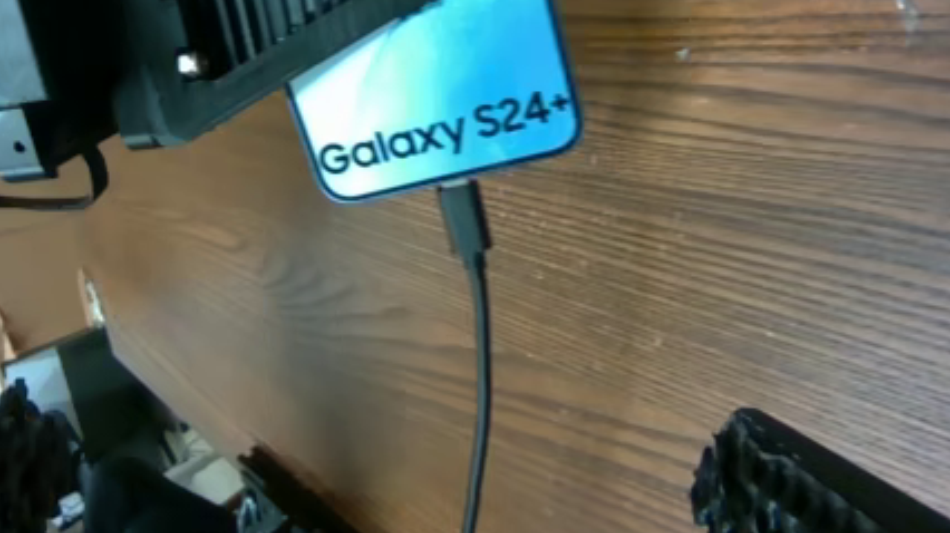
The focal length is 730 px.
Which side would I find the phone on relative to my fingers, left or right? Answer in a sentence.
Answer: The phone is positioned to the gripper's right.
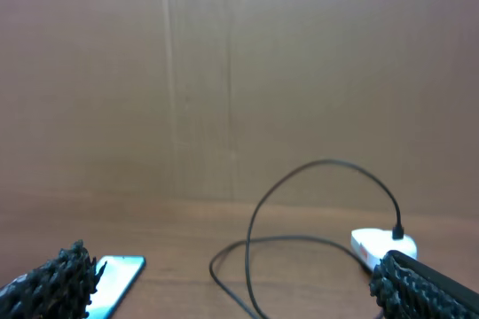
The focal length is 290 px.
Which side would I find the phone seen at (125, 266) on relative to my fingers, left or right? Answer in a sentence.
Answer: The phone seen at (125, 266) is positioned to the gripper's left.
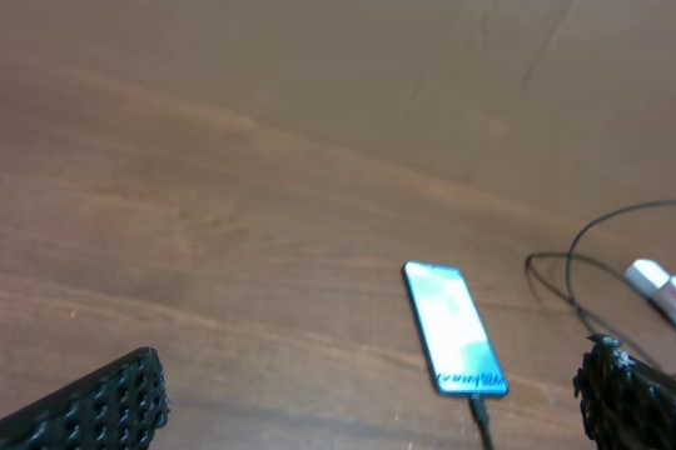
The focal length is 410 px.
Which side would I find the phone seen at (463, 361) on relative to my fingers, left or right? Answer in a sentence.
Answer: The phone is positioned to the gripper's right.
